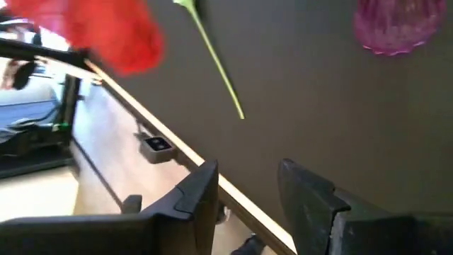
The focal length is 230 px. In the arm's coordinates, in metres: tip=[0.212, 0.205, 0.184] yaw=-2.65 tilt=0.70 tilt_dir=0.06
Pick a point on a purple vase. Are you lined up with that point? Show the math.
Purple vase: at (415, 20)
Going straight down, the gripper lands at: (343, 132)
Error right in the picture ≈ 0.058 m
Error up in the picture ≈ 0.107 m
Picture right, in the arm's axes = (cos(yaw), sin(yaw)) = (cos(-2.65), sin(-2.65)) = (-0.882, -0.472)
Picture up, in the arm's axes = (-sin(yaw), cos(yaw)) = (0.472, -0.882)
Move = error right × picture right + error up × picture up = 0.058 × (-0.882, -0.472) + 0.107 × (0.472, -0.882) = (-0.001, -0.122) m
New position = tip + move = (0.212, 0.205) + (-0.001, -0.122) = (0.211, 0.083) m
Distance to move = √((-0.001)² + (-0.122)²) = 0.122 m
Lined up (within 0.02 m)? 0.122 ≥ 0.02, so no
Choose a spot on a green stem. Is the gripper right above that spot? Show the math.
Green stem: at (221, 69)
Going straight down, the gripper lands at: (343, 132)
Error right in the picture ≈ -0.177 m
Error up in the picture ≈ 0.086 m
Picture right, in the arm's axes = (cos(yaw), sin(yaw)) = (cos(-2.65), sin(-2.65)) = (-0.882, -0.472)
Picture up, in the arm's axes = (-sin(yaw), cos(yaw)) = (0.472, -0.882)
Move = error right × picture right + error up × picture up = -0.177 × (-0.882, -0.472) + 0.086 × (0.472, -0.882) = (0.197, 0.008) m
New position = tip + move = (0.212, 0.205) + (0.197, 0.008) = (0.409, 0.213) m
Distance to move = √(0.197² + 0.008²) = 0.197 m
Lined up (within 0.02 m)? 0.197 ≥ 0.02, so no
